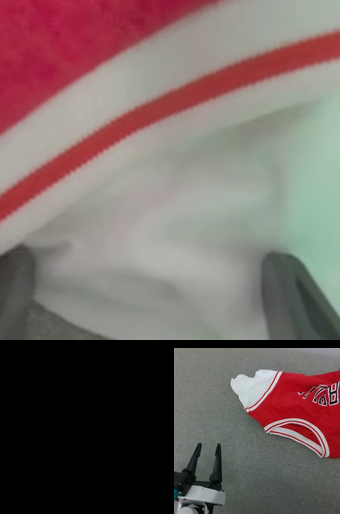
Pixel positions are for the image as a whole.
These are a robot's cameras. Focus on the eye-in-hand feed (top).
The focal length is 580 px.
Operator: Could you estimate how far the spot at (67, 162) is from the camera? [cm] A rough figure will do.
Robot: 9
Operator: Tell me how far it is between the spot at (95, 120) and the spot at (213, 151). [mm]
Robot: 20
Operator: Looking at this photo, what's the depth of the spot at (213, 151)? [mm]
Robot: 96
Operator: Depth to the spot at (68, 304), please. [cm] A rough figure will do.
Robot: 10
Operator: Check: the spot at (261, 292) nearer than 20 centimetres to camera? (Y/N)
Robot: Y
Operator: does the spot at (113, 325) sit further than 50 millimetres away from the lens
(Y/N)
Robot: Y
